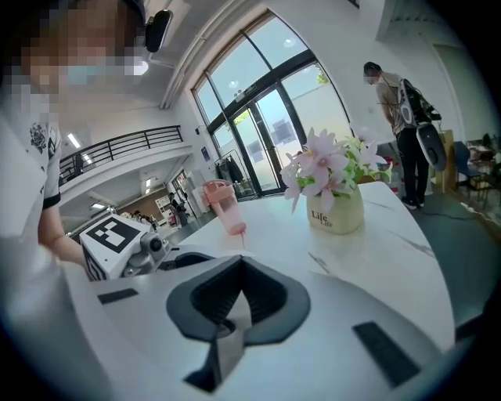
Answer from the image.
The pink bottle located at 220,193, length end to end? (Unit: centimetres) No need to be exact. 17
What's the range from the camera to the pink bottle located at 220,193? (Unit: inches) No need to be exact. 12
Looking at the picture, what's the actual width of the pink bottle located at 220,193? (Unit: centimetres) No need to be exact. 7
